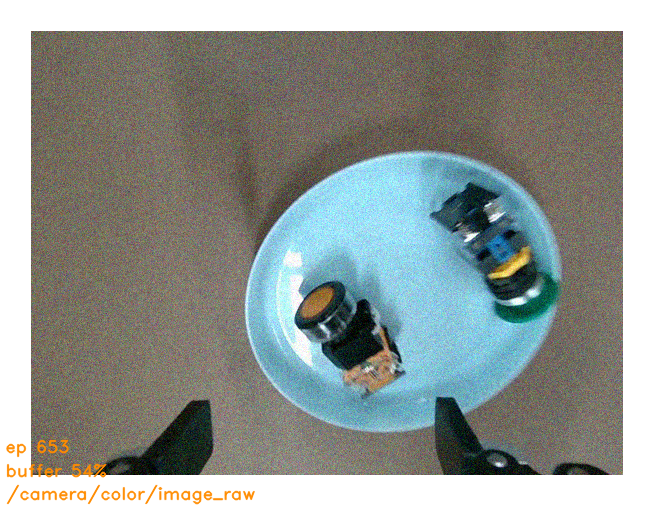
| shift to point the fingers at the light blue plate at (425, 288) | Right 0.058 m, up 0.039 m |
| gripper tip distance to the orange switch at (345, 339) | 0.055 m |
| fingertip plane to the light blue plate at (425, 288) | 0.078 m |
